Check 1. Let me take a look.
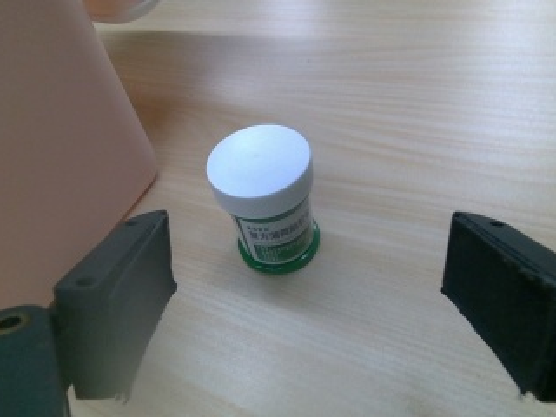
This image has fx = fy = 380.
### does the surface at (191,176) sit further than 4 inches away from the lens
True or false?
true

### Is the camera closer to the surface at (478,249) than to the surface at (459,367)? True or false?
true

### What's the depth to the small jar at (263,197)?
Approximately 5.1 inches.

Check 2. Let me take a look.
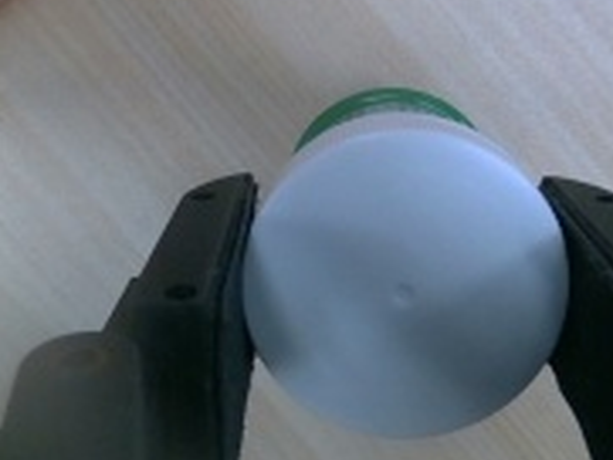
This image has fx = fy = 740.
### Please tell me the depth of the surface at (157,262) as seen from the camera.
Looks like 3.3 inches.

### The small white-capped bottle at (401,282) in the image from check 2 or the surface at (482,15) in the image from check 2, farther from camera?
I think the surface at (482,15) in the image from check 2.

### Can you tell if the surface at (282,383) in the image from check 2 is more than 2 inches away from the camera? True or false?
true

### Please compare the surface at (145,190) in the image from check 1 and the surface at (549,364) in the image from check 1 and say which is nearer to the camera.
Going with the surface at (549,364) in the image from check 1.

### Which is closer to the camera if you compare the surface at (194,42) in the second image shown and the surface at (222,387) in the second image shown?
The surface at (222,387) in the second image shown, I think.

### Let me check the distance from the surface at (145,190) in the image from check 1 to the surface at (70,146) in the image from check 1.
Approximately 2.2 inches.

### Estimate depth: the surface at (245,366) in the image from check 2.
I'd say 3.6 inches.

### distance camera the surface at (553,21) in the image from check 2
Roughly 6.2 inches.

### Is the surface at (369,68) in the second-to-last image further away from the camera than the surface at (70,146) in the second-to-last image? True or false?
true

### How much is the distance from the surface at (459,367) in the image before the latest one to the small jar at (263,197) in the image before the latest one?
approx 3.6 inches

